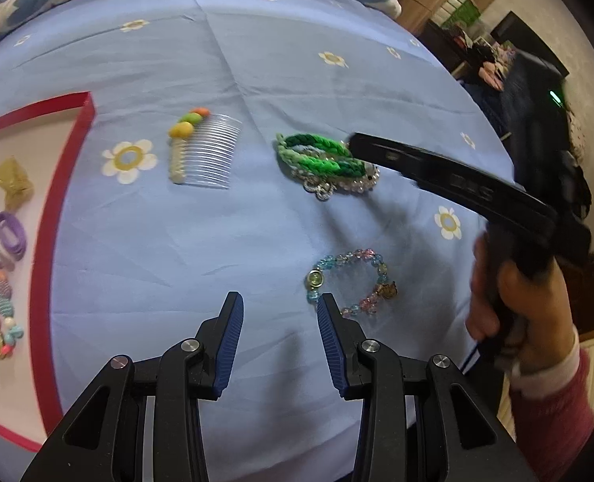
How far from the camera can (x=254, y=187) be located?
182 mm

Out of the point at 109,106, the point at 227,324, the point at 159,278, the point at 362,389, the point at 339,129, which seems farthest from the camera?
the point at 339,129

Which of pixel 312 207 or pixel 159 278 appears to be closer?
pixel 159 278

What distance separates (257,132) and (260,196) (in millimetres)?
68

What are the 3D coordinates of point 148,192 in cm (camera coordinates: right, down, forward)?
(-10.5, -3.4, 15.0)

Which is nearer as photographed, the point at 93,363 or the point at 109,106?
the point at 93,363

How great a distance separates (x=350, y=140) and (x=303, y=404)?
18.0cm

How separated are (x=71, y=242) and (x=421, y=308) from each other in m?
0.284

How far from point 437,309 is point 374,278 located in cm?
8.0

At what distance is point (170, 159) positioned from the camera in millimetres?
164

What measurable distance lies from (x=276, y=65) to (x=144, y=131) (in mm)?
189

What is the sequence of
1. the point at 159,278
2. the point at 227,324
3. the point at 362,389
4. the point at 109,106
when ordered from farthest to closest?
1. the point at 109,106
2. the point at 159,278
3. the point at 227,324
4. the point at 362,389

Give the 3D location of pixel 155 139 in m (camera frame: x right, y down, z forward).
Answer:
(-0.116, -0.084, 0.165)

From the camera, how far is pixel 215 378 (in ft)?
0.219

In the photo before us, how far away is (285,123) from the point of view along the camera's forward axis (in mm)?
220

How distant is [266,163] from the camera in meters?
0.194

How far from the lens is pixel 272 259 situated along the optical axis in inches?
6.55

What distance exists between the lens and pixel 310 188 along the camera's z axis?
0.198 meters

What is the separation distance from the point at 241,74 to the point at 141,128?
5.23 inches

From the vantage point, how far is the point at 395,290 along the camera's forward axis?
18.6 cm

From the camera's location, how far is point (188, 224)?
0.503ft

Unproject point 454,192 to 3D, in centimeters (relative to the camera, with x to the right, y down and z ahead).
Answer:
(7.6, -2.3, 9.9)

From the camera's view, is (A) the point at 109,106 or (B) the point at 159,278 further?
(A) the point at 109,106
